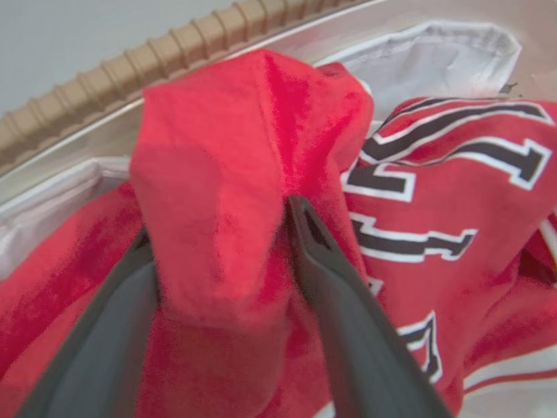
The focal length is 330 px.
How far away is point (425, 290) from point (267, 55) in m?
0.081

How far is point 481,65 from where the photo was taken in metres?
0.156

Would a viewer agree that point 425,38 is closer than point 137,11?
Yes

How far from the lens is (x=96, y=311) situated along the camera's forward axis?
0.063 meters

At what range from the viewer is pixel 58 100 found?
0.242 feet

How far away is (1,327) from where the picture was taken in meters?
0.079

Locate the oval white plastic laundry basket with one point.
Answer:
(15, 134)

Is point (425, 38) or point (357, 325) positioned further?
point (425, 38)

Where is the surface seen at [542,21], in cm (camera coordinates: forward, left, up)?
(14.1, -10.8, 7.7)

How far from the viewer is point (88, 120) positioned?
8.2cm

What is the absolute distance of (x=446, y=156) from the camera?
101 mm

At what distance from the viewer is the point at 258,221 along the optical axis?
83mm

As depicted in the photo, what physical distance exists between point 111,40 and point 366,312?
0.237 meters

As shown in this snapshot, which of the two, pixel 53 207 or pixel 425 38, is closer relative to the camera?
pixel 53 207

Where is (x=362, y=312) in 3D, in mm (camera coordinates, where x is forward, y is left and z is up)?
(71, -17, -21)

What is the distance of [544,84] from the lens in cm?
15.7

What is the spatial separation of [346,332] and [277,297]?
0.085 ft

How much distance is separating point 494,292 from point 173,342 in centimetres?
12.1
